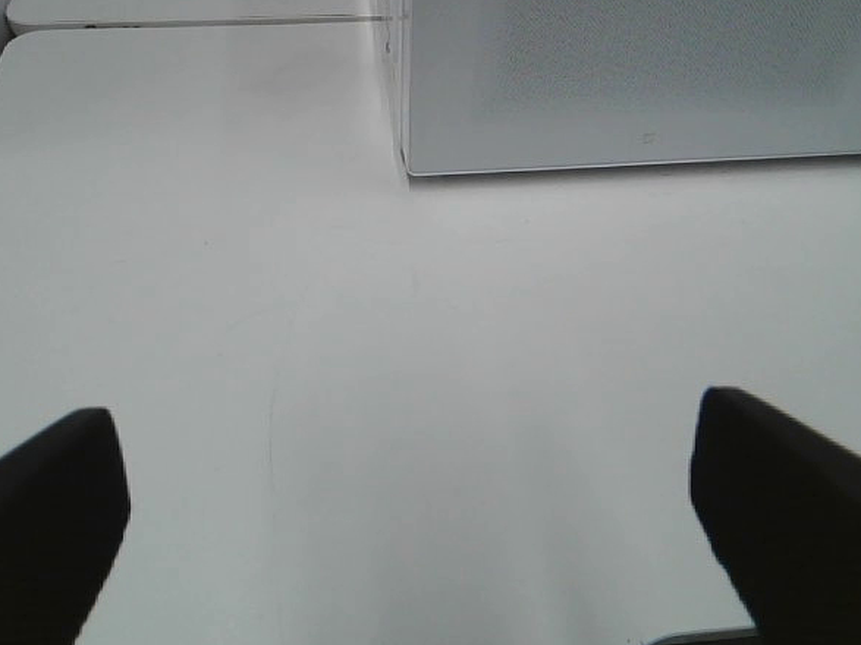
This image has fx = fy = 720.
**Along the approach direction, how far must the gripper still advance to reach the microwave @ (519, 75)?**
approx. 0.404 m

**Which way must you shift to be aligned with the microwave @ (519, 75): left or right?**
right

